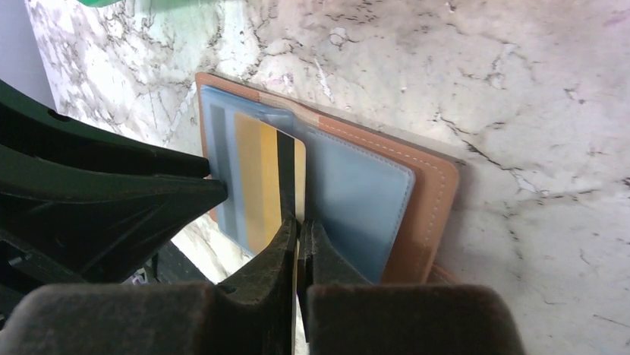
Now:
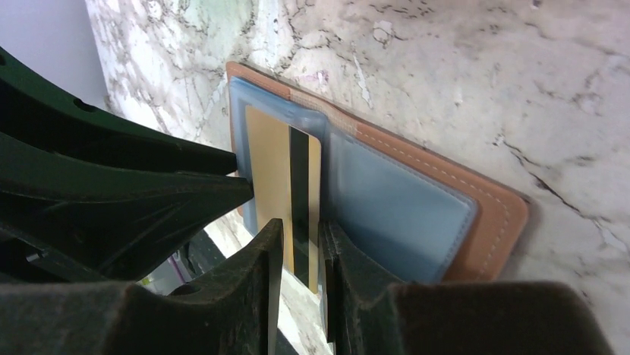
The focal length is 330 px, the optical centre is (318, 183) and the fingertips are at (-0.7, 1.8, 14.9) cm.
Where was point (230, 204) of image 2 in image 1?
[206, 204]
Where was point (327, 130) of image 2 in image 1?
[294, 125]
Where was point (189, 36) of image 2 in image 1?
[154, 52]
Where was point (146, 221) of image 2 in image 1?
[126, 224]
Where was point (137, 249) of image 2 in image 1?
[117, 252]
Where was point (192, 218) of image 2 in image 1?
[170, 220]
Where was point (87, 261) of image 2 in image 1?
[69, 264]
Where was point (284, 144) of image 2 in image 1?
[255, 141]
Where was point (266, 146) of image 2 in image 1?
[238, 146]
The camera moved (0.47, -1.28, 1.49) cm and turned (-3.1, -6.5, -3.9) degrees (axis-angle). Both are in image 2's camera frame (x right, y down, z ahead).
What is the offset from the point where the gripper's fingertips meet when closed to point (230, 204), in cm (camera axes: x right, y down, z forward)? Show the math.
Match in image 1: (206, 204)
Lens distortion: small
Corrected for the turn = (206, 204) rotated by (3.1, 6.5, 3.9) degrees = (246, 180)
Disparity in y = 180 − 204 = -24 px
Pixels from centre = 180 − 183 = -3 px
Depth = (focal length × move down − pixels from centre × move ahead) / disparity = (330 × (-1.28) − (-3) × 1.49) / (-24) = (-422.4 − (-4.47)) / (-24) = -417.93 / (-24) = 17.4 cm
Right of the camera = (x − centre x) × depth / focal length = (230 − 318) × 17.4 / 330 = -4.6 cm
Down from the camera = (y − centre y) × depth / focal length = (204 − 183) × 17.4 / 330 = 1.1 cm
Offset = (right, down, depth) − fingertips = (-4.6, 1.1, 17.4) − (-0.7, 1.8, 14.9) = (-3.9, -0.7, 2.5) cm
If I closed now, would that point be between the fingertips? no
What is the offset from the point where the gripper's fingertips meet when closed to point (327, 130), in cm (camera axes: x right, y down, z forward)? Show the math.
Match in image 1: (294, 125)
Lens distortion: small
Corrected for the turn = (294, 125) rotated by (3.1, 6.5, 3.9) degrees = (336, 106)
Disparity in y = 106 − 130 = -24 px
Pixels from centre = 106 − 183 = -77 px
Depth = (focal length × move down − pixels from centre × move ahead) / disparity = (330 × (-1.28) − (-77) × 1.49) / (-24) = (-422.4 − (-114.73)) / (-24) = -307.67 / (-24) = 12.8 cm
Right of the camera = (x − centre x) × depth / focal length = (327 − 318) × 12.8 / 330 = 0.3 cm
Down from the camera = (y − centre y) × depth / focal length = (130 − 183) × 12.8 / 330 = -2.1 cm
Offset = (right, down, depth) − fingertips = (0.3, -2.1, 12.8) − (-0.7, 1.8, 14.9) = (1.0, -3.9, -2.1) cm
If I closed now, would that point be between the fingertips? no
